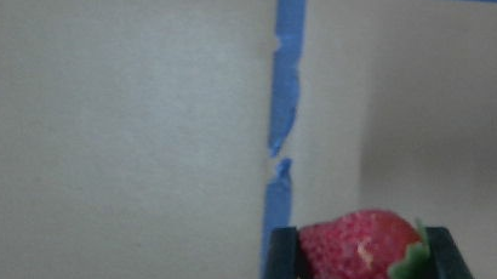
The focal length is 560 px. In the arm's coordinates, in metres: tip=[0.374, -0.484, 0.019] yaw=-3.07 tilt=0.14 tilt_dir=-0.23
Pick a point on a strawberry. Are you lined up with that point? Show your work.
Strawberry: pixel (365, 258)
Going straight down, the gripper lands at: (359, 262)
Gap right in the picture ≈ 0.004 m
Gap up in the picture ≈ 0.015 m
Picture right, in the arm's axes = (cos(yaw), sin(yaw)) = (cos(-3.07), sin(-3.07)) = (-0.997, -0.072)
Picture up, in the arm's axes = (-sin(yaw), cos(yaw)) = (0.072, -0.997)
Move = gap right × picture right + gap up × picture up = 0.004 × (-0.997, -0.072) + 0.015 × (0.072, -0.997) = (-0.003, -0.015) m
Target = tip + move = (0.374, -0.484) + (-0.003, -0.015) = (0.371, -0.499) m
Length of the move = √((-0.003)² + (-0.015)²) = 0.015 m
Lined up (within 0.02 m)? 0.015 < 0.02, so yes
